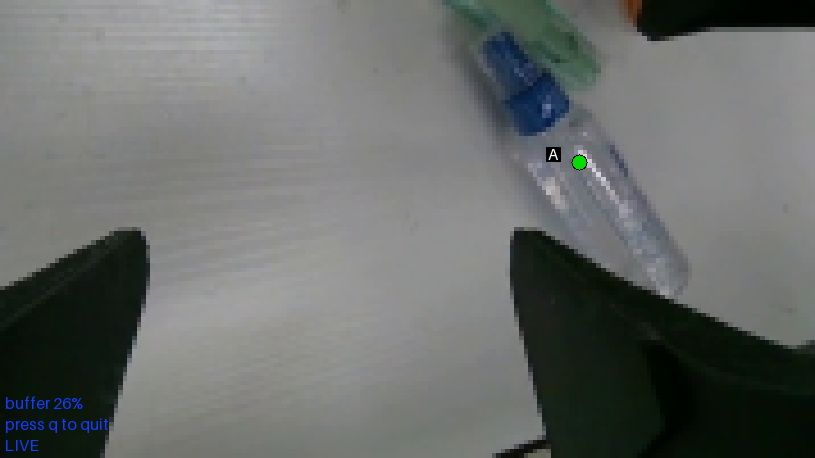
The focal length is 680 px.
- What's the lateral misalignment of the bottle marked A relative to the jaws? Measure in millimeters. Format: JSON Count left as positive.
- {"left_mm": -93}
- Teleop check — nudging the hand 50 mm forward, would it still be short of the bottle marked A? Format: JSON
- {"answer": true}
